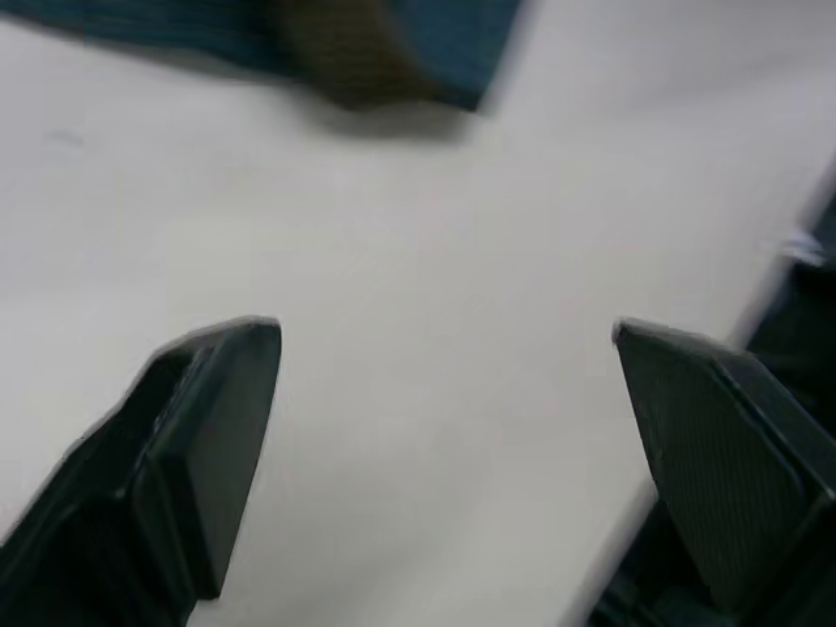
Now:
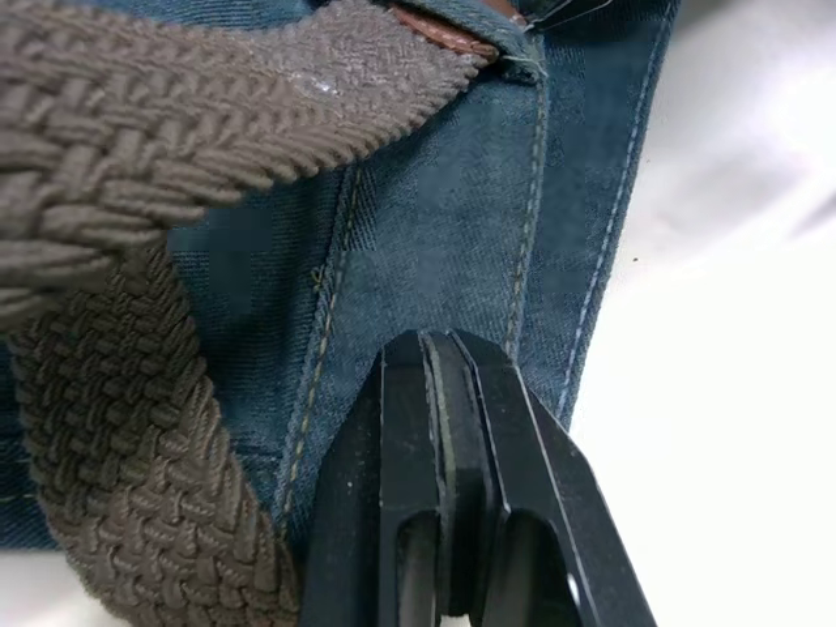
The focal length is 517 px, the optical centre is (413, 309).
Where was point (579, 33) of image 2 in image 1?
[452, 22]
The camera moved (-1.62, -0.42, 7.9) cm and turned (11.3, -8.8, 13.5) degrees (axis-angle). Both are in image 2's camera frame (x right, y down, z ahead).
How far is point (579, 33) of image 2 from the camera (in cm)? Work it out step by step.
In image 1: (452, 22)
Lens distortion: small
Corrected for the turn = (452, 22) rotated by (-11.3, 8.8, -13.5) degrees = (474, 130)
Shift in x = 474 - 579 = -105 px
Pixels from centre = 474 - 413 = 61 px
Depth = (focal length * move right - pixels from centre * move ahead) / shift = (517 * (-1.62) - 61 * 7.9) / (-105) = (-837.54 - 481.9) / (-105) = -1319.44 / (-105) = 12.6 cm
